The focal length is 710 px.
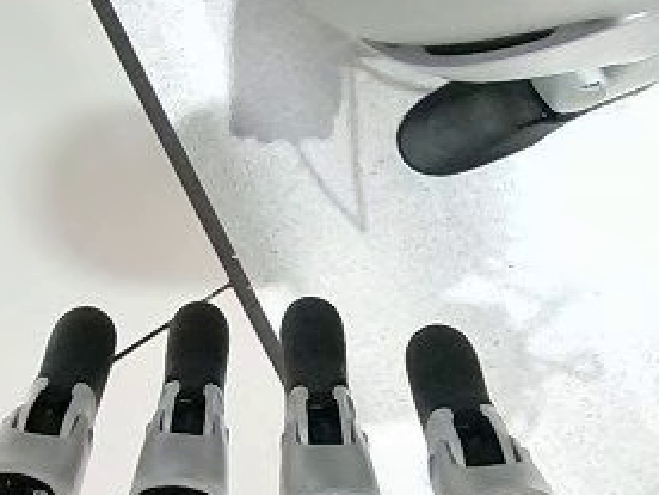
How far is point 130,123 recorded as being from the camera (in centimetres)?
50.8

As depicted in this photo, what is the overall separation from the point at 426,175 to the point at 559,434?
226 millimetres

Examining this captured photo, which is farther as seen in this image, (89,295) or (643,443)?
(643,443)

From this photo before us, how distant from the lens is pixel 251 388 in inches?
19.57

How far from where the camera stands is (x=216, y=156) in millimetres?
599

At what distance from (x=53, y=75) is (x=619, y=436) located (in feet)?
1.589

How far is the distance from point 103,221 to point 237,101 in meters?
0.207

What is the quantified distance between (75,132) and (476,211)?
30.3 centimetres

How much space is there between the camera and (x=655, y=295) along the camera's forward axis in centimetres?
56.2

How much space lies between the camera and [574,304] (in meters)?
0.571

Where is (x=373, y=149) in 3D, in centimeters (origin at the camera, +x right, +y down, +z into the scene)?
(3.1, -7.4, 58.0)

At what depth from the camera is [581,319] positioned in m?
0.571

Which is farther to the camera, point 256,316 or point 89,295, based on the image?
point 256,316

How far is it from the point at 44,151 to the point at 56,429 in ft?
1.058

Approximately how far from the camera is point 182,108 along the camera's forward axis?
599 millimetres

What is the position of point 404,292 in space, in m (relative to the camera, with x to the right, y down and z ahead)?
(0.058, 0.037, 0.590)

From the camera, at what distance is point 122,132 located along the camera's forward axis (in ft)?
1.608

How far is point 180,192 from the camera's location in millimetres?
530

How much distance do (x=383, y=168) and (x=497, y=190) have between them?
0.085 metres

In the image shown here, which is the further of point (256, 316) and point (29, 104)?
point (256, 316)

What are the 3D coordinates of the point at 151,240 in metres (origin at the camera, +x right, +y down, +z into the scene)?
(-0.117, -0.006, 0.462)
